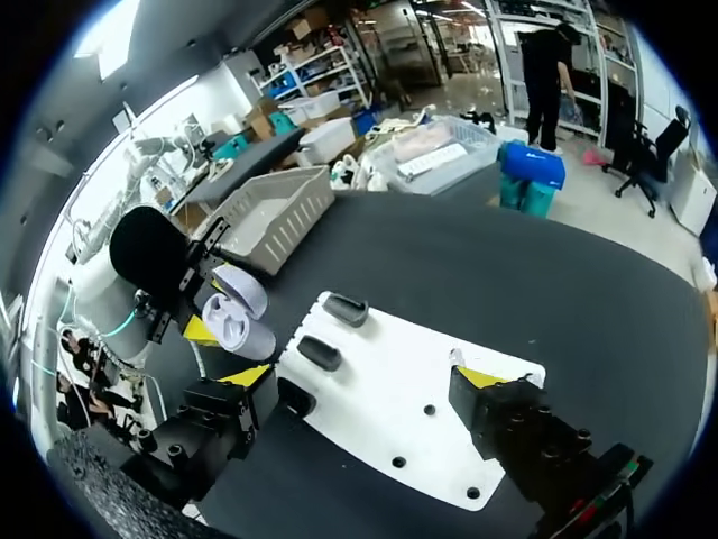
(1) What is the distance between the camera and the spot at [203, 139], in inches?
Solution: Roughly 40.2 inches
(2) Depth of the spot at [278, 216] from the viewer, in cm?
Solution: Roughly 37.0 centimeters
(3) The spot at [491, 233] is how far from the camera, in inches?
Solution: Roughly 11.8 inches
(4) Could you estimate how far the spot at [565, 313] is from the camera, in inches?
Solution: Roughly 7.8 inches
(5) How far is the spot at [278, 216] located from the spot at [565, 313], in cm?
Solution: Roughly 43.9 centimeters
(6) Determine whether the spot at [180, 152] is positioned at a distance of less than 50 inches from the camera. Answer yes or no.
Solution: No
